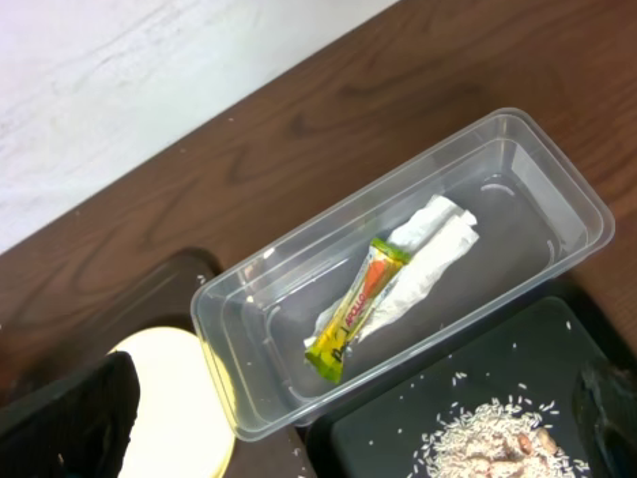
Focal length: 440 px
Give the straight-line distance between the orange-and-green wrapper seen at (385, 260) and the tool tip. Give it in inches.
Answer: Roughly 13.0 in
